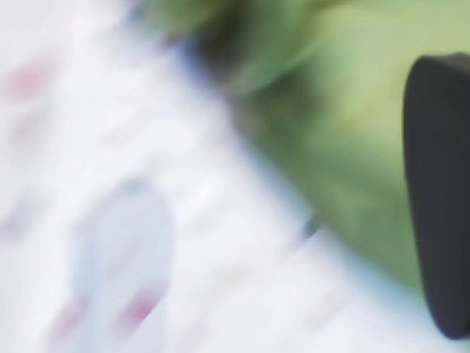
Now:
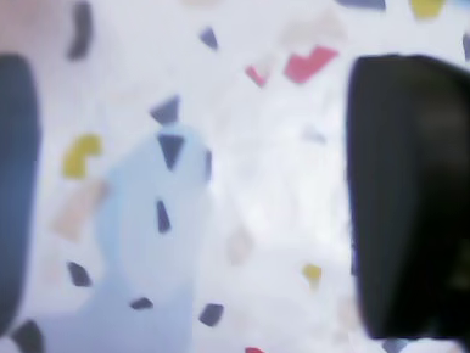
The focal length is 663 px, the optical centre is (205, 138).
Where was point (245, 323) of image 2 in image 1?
out of view
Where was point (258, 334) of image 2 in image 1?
out of view
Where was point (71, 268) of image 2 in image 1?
out of view
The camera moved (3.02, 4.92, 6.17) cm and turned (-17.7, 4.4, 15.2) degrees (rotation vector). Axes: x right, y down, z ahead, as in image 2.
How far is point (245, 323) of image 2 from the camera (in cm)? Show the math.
In image 1: out of view, so can't triangulate
Depth by eye ≈ 18.7 cm
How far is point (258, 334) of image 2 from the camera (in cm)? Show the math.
In image 1: out of view, so can't triangulate
Depth by eye ≈ 18.8 cm
